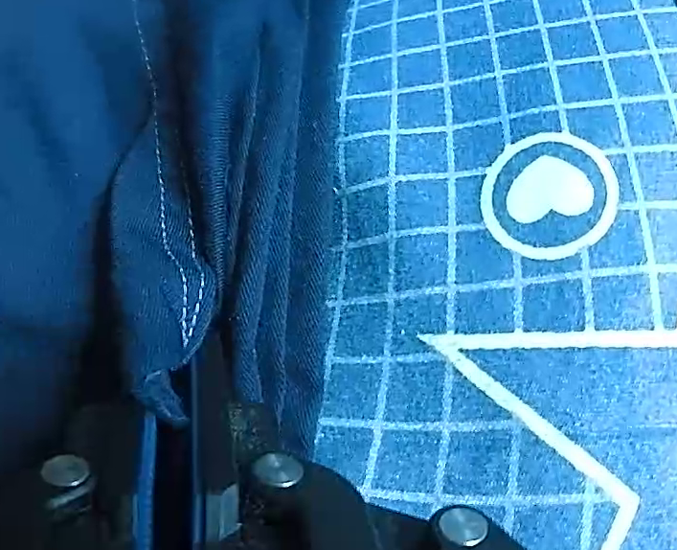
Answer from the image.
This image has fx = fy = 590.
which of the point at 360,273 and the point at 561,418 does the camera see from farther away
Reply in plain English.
Looks like the point at 360,273.

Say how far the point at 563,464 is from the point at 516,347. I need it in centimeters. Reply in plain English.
It comes to 2.7 centimeters.

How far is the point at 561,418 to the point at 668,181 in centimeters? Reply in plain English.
Looks like 6.0 centimeters.

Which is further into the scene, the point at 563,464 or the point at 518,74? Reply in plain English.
My answer is the point at 518,74.

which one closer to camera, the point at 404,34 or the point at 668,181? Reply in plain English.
Looks like the point at 668,181.

